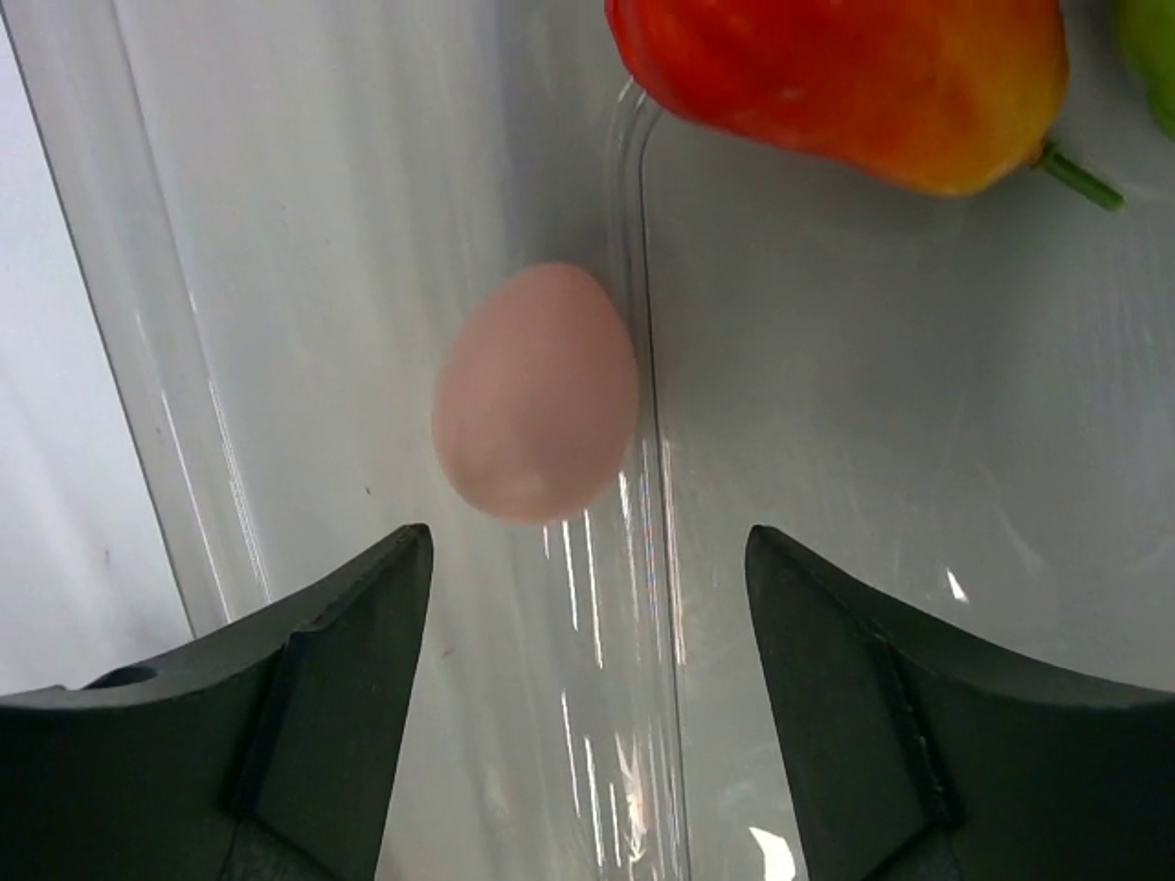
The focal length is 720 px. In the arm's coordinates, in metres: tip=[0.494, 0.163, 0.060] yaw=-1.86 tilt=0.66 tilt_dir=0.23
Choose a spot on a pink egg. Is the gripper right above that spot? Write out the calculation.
Pink egg: at (537, 390)
Going straight down, the gripper lands at: (650, 471)
Offset right in the picture ~ -0.010 m
Offset up in the picture ~ 0.030 m
Picture right, in the arm's axes = (cos(yaw), sin(yaw)) = (cos(-1.86), sin(-1.86)) = (-0.285, -0.958)
Picture up, in the arm's axes = (-sin(yaw), cos(yaw)) = (0.958, -0.285)
Move = offset right * picture right + offset up * picture up = -0.010 * (-0.285, -0.958) + 0.030 * (0.958, -0.285) = (0.032, 0.001) m
Goal = tip + move = (0.494, 0.163) + (0.032, 0.001) = (0.526, 0.164) m
Distance to move = sqrt(0.032**2 + 0.001**2) = 0.032 m
Lined up (within 0.02 m)? 0.032 >= 0.02, so no
